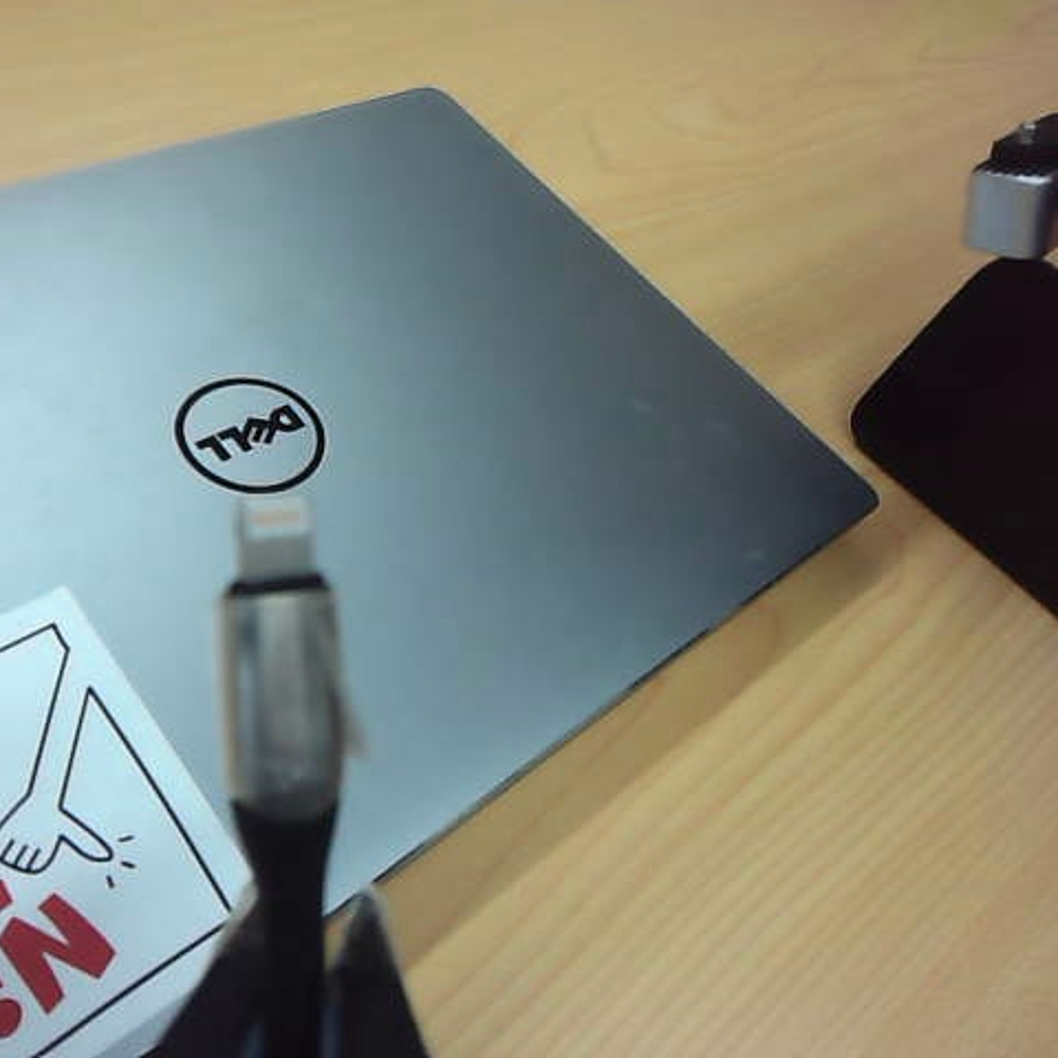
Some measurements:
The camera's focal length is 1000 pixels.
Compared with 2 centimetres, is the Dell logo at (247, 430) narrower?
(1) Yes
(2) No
2
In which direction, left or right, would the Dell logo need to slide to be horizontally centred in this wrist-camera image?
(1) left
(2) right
2
